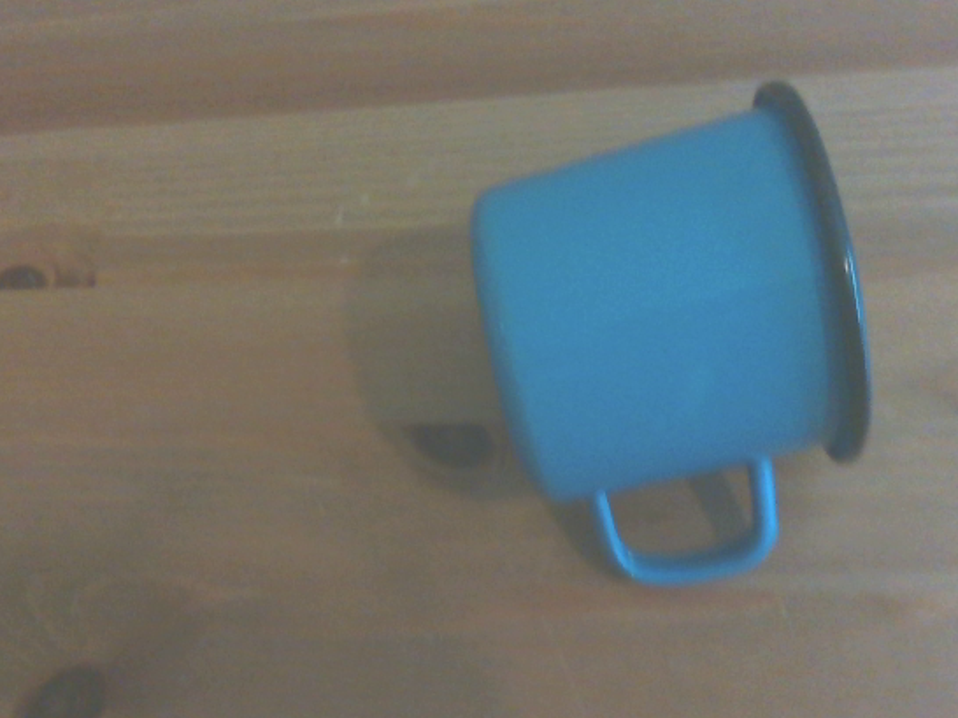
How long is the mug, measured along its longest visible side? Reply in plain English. The estimated length of the mug is 11.7 centimetres.
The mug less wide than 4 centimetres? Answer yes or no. No
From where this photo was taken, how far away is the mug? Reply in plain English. The photo places the mug at a depth of 23.4 centimetres.
